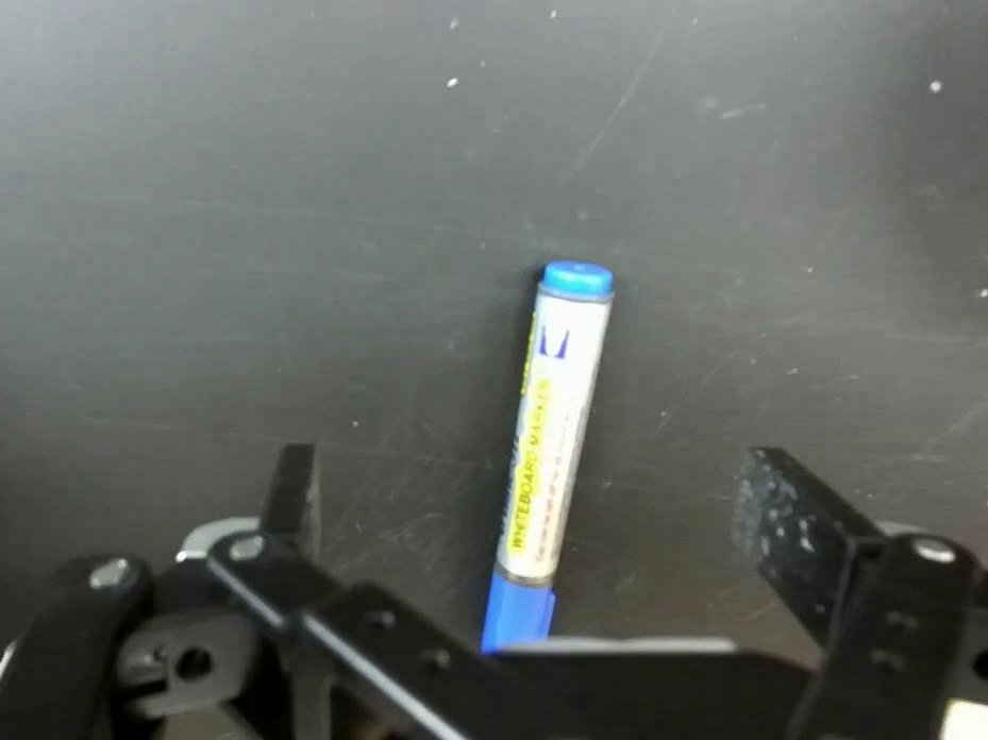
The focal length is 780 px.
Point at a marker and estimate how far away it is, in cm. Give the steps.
Location: (574, 299)
Edges: (514, 453), (577, 464)
Size in pixels = sqrt((577 - 514)**2 + (464 - 453)**2) = 64 px
Real size ~ 1.7 cm
Distance = focal length * real size / size in pixels = 780 * 1.7 / 64 = 20.7 cm
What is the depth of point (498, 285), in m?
0.212
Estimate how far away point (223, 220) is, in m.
0.204
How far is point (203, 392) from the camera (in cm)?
22.2
